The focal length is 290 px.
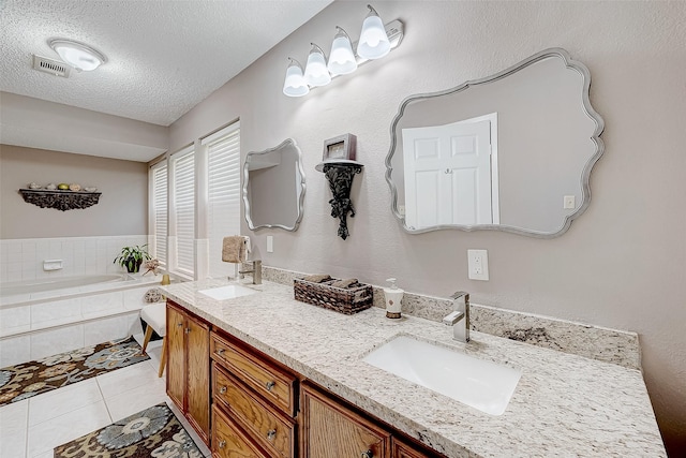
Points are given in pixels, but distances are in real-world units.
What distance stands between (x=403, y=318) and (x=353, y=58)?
1.29 meters

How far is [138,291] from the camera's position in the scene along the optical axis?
3.41 metres

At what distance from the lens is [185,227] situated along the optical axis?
3.41 m

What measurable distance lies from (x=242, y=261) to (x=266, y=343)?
1.32 meters

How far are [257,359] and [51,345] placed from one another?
2.97 m

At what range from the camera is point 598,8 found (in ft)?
3.01

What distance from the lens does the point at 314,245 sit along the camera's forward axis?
183 cm

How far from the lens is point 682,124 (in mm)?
797

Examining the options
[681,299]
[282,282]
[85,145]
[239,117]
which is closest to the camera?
[681,299]

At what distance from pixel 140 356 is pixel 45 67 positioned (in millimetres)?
2527

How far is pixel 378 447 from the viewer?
2.37ft

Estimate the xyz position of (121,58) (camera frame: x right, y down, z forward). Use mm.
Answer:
(-1671, -1287, 2213)

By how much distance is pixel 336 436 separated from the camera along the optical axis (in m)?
0.83

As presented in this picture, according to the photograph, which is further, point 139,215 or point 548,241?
point 139,215

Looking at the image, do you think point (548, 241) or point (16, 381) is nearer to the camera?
point (548, 241)

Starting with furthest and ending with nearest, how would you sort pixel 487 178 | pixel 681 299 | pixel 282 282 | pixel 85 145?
pixel 85 145, pixel 282 282, pixel 487 178, pixel 681 299

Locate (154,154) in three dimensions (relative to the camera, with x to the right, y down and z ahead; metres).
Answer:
(-2.58, -1.01, 4.01)

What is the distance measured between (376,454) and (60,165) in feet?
16.6

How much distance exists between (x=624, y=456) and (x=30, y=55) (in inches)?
142

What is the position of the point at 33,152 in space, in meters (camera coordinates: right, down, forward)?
(-3.83, -0.94, 3.63)

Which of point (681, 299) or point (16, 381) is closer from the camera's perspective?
point (681, 299)

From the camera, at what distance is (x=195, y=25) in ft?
6.11

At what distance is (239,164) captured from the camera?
8.47ft
